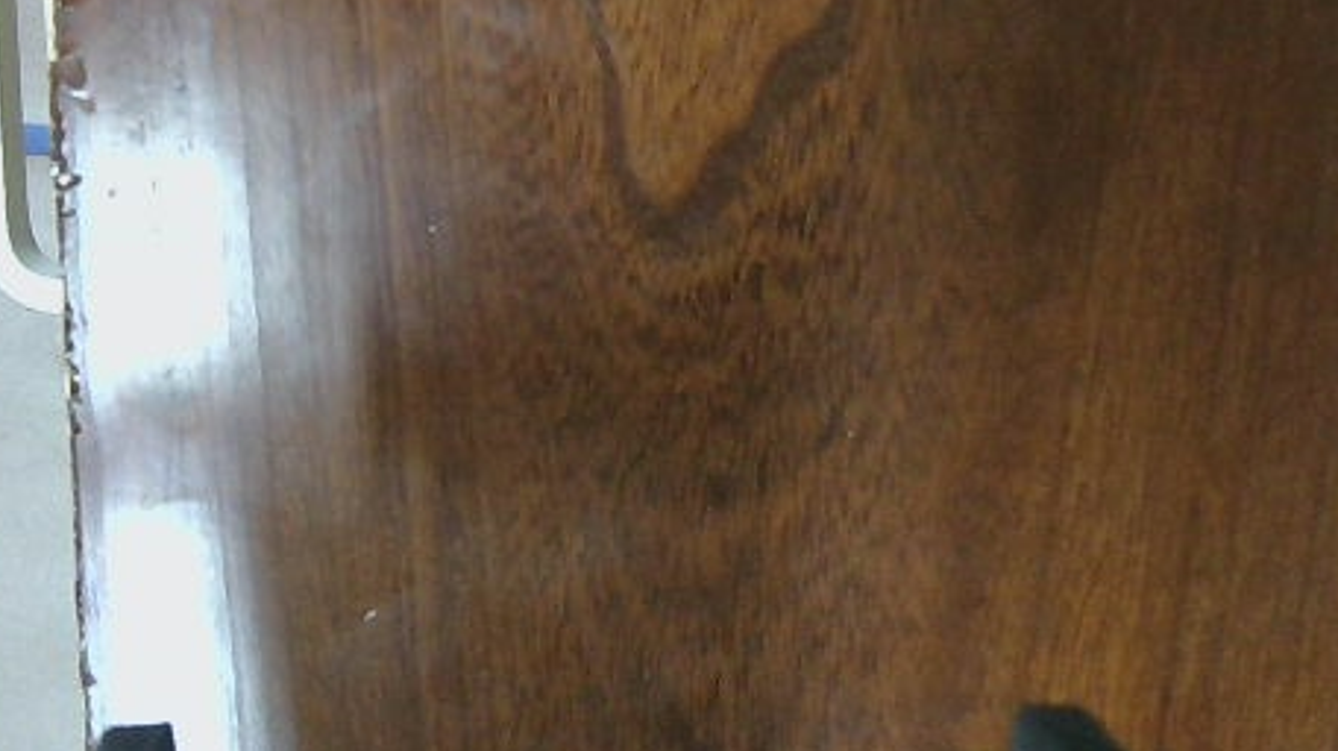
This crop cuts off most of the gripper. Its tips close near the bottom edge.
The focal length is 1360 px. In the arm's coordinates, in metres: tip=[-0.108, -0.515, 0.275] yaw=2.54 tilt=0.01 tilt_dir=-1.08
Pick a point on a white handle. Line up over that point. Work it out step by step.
White handle: at (13, 253)
Where the gripper would land: (561, 545)
Error right in the picture: about -0.110 m
Error up in the picture: about 0.048 m
Picture right, in the arm's axes = (cos(yaw), sin(yaw)) = (cos(2.54), sin(2.54)) = (-0.824, 0.566)
Picture up, in the arm's axes = (-sin(yaw), cos(yaw)) = (-0.566, -0.824)
Move = error right * picture right + error up * picture up = -0.110 * (-0.824, 0.566) + 0.048 * (-0.566, -0.824) = (0.063, -0.102) m
Target = tip + move = (-0.108, -0.515) + (0.063, -0.102) = (-0.045, -0.617) m
Distance to move = sqrt(0.063^2 + (-0.102)^2) = 0.120 m
Already lined up (within 0.02 m)? 0.120 >= 0.02, so no
